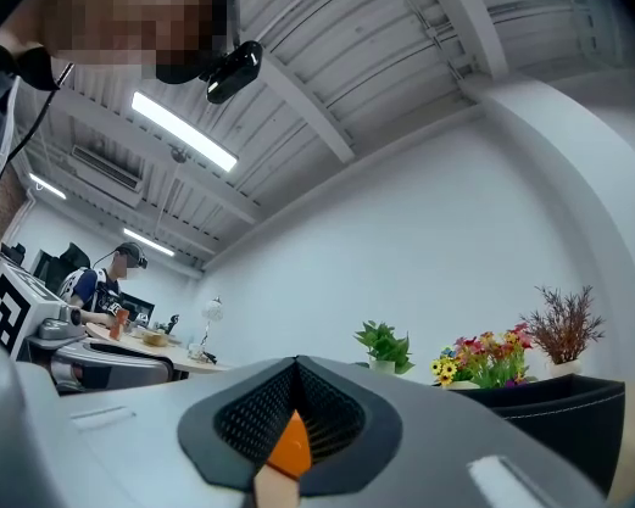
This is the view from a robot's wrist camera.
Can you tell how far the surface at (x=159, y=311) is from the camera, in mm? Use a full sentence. The distance between the lens and the surface at (x=159, y=311) is 3238 mm.
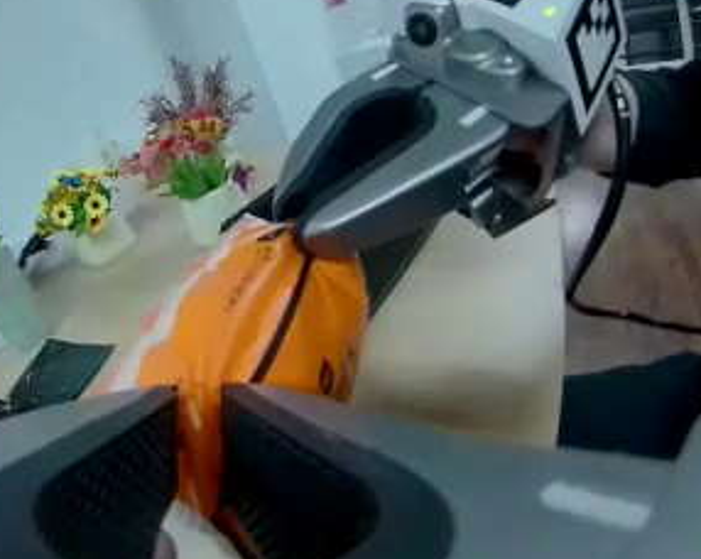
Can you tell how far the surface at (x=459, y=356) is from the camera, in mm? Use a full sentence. The distance between the lens and the surface at (x=459, y=356) is 295 mm.
